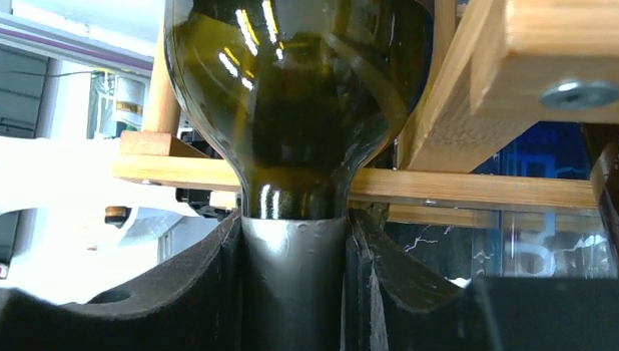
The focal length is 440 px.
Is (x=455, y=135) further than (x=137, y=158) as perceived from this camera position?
No

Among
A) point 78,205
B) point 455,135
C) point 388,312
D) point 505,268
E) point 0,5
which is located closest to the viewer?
point 388,312

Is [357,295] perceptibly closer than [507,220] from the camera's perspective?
Yes

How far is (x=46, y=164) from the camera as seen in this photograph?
1.143ft

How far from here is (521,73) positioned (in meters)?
0.040

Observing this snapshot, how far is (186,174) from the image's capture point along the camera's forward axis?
152 mm

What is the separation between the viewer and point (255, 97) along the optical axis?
0.101 m

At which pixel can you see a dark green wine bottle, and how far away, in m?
(297,70), 0.096 m

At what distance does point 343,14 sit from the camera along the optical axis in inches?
3.68

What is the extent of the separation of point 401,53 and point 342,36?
0.017 m

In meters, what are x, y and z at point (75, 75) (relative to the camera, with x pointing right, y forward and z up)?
(-1.191, 2.221, 0.508)

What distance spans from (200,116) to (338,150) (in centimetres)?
3.7

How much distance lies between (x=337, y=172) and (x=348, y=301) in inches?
1.46

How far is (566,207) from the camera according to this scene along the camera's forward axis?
128mm

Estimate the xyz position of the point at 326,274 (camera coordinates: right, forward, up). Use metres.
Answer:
(0.004, 0.111, -0.025)

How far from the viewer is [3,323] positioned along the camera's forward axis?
3.5 centimetres

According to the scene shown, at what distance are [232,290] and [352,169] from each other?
43 millimetres

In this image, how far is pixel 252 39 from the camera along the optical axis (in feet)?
0.316
